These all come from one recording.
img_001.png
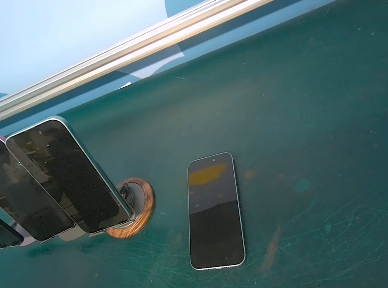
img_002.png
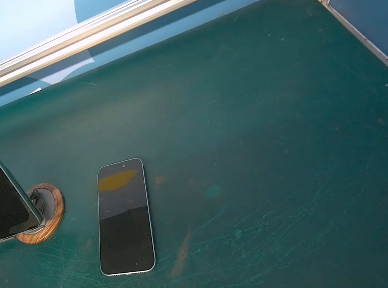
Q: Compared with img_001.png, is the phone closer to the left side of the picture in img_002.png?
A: Yes
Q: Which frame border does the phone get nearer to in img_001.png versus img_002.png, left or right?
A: Right
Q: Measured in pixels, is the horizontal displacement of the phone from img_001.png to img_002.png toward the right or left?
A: Left
